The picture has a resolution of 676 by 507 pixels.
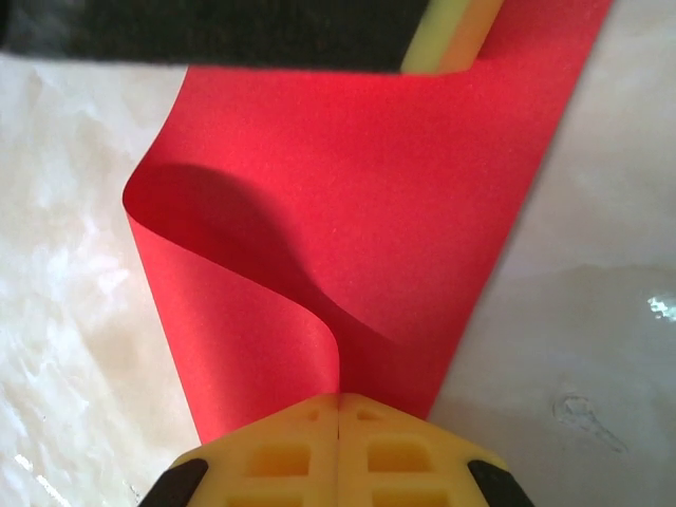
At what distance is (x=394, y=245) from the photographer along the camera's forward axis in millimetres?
90

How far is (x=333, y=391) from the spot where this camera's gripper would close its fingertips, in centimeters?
0.6

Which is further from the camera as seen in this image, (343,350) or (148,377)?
(148,377)

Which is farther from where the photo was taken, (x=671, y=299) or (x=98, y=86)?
(x=98, y=86)

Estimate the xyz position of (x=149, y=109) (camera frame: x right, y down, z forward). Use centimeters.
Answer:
(-5.6, -4.4, 12.1)

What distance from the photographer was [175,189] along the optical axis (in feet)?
0.38

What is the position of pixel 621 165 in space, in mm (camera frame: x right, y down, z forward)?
(50, -16, 73)

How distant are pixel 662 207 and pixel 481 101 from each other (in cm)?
3.7

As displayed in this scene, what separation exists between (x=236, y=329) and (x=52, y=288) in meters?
0.08

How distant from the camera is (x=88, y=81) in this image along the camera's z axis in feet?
0.43

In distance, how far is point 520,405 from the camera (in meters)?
0.08

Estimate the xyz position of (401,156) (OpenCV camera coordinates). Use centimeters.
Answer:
(1.3, -2.1, 8.8)

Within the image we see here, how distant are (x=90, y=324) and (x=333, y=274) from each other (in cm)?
9.3

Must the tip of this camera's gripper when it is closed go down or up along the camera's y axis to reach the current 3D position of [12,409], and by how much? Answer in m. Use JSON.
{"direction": "down", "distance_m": 0.024}

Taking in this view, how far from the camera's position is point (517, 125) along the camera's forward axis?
79 mm

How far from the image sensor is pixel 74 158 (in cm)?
13.7

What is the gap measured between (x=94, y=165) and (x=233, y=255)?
64mm

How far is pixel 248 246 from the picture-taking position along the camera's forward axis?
0.11 metres

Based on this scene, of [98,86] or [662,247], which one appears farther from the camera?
[98,86]

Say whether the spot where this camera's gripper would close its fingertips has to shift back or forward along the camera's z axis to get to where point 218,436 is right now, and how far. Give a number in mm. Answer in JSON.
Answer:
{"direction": "forward", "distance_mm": 21}

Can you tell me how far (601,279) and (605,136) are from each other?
26mm

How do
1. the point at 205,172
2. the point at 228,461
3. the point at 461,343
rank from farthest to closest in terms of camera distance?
the point at 205,172 → the point at 461,343 → the point at 228,461

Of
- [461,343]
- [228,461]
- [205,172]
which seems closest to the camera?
[228,461]

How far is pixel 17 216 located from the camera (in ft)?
0.50

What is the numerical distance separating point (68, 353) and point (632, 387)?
16.3 centimetres

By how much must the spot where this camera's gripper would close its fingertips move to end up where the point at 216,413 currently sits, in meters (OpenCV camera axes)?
(-0.034, 0.007, 0.019)

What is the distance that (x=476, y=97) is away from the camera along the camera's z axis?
8.1 cm
